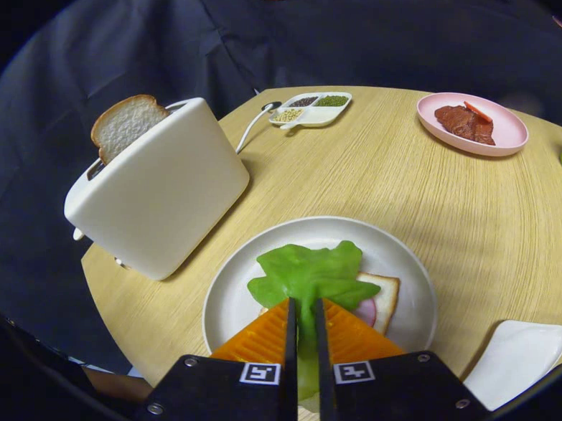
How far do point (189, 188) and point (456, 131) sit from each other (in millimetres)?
374

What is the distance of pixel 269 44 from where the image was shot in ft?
2.443

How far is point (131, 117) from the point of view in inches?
7.96

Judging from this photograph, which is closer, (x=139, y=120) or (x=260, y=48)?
(x=139, y=120)

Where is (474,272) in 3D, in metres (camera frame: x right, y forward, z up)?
(0.182, 0.161, -0.070)

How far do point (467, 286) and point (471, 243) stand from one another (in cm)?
5.4

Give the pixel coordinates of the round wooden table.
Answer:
[485, 226]

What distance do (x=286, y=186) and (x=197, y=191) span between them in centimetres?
12.7

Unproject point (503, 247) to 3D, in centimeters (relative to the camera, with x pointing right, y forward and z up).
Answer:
(22.7, 15.8, -4.6)

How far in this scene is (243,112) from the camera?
0.614 metres

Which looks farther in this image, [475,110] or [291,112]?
[291,112]

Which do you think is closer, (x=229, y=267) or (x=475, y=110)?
(x=229, y=267)

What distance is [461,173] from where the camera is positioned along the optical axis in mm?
236

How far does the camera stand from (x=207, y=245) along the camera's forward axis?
30.4cm

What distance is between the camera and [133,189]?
0.202 m

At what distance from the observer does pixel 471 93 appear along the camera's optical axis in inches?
14.64

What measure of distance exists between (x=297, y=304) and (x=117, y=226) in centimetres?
19.4

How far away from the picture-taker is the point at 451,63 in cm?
34.9
